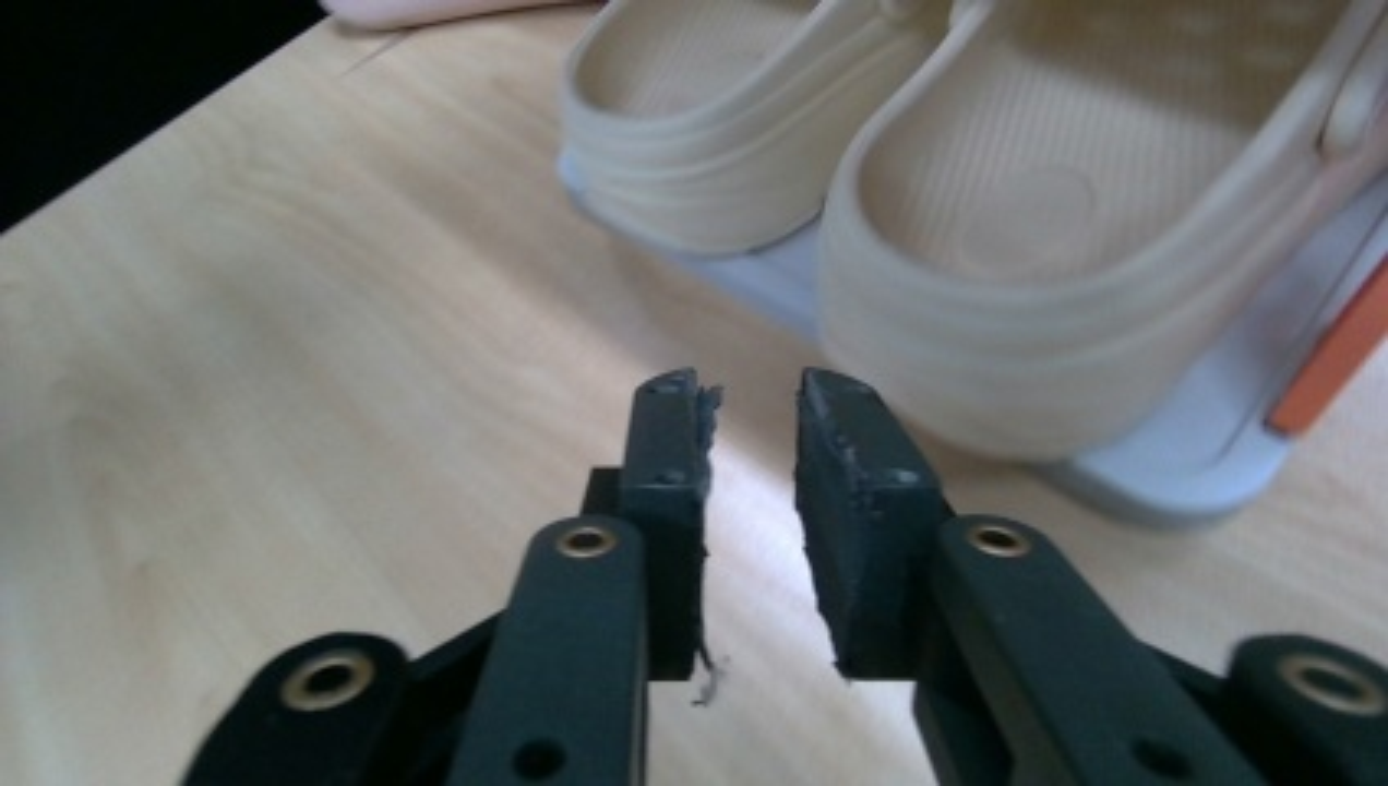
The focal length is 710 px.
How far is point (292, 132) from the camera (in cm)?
35.0
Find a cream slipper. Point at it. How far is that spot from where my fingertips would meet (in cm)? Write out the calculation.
Where the fingertips would meet: at (748, 433), depth ≈ 11.2 cm
Cream slipper: at (1121, 142), depth ≈ 17.3 cm
Ahead = object depth - fingertip depth = 17.3 - 11.2 = 6.1 cm
Right of the fingertips ≈ 9.6 cm
Down from the fingertips ≈ -6.8 cm
Straight-line distance = √(ahead² + right² + down²) = √(6.1² + 9.6² + (-6.8)²) = 13.3 cm
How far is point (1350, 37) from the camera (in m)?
0.130
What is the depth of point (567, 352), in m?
0.233
